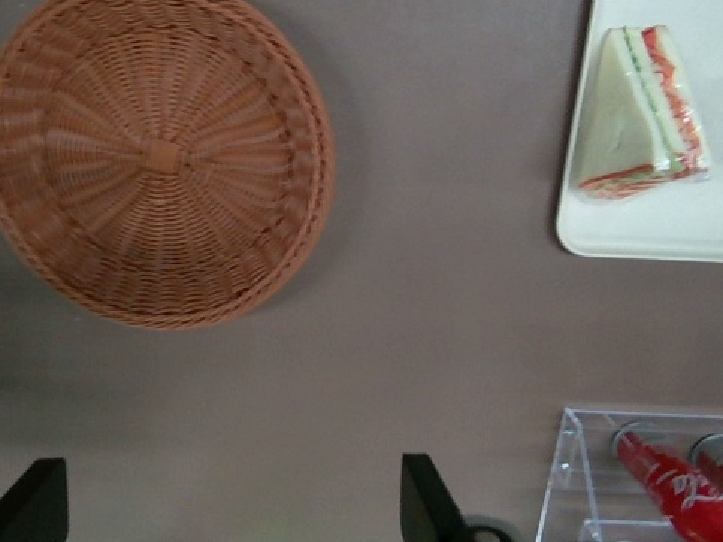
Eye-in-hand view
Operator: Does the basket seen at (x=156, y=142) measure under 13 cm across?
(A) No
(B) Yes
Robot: A
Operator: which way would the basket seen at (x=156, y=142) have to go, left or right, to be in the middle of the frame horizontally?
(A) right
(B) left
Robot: A
